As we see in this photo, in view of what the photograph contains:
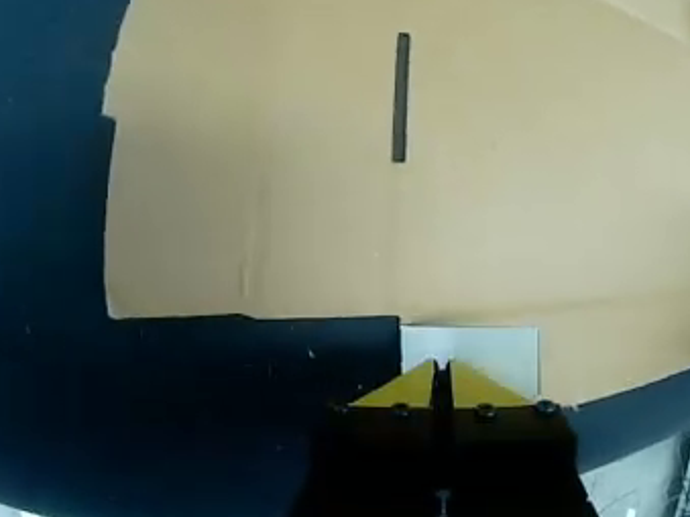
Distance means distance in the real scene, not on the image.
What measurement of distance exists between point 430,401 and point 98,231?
0.10 metres

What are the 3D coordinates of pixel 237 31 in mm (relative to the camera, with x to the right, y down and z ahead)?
(-37, -68, 117)

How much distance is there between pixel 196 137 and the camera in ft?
0.38

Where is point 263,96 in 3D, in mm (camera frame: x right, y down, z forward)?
(-26, -47, 120)

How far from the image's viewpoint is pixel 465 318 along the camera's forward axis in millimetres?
135

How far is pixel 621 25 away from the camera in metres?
0.15

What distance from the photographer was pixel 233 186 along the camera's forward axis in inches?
4.68

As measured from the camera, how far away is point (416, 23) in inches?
5.08

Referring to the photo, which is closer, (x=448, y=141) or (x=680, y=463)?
(x=448, y=141)

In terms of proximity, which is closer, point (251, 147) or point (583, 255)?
point (251, 147)

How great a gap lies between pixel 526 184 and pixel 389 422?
0.326 feet

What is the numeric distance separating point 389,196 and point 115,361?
0.328ft

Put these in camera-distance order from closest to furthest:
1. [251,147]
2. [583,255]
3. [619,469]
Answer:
[251,147] → [583,255] → [619,469]

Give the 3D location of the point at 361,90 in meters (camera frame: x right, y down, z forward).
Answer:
(0.004, -0.052, 0.127)

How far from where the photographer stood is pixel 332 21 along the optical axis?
0.405ft

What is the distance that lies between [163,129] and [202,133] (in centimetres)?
1.2

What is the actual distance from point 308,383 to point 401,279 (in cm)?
4.3

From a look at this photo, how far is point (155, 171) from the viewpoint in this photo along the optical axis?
0.377 feet

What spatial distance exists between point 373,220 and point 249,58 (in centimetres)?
6.3

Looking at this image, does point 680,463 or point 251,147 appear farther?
point 680,463

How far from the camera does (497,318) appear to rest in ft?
0.45

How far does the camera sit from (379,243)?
0.423 feet

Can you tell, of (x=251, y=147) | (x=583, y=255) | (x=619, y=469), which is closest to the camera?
(x=251, y=147)
